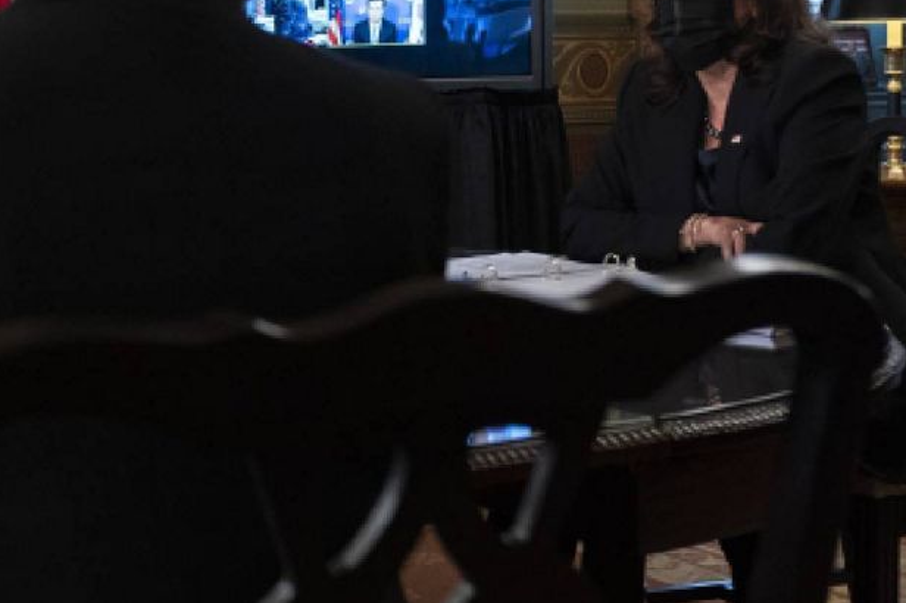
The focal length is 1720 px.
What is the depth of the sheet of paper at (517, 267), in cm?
285.5
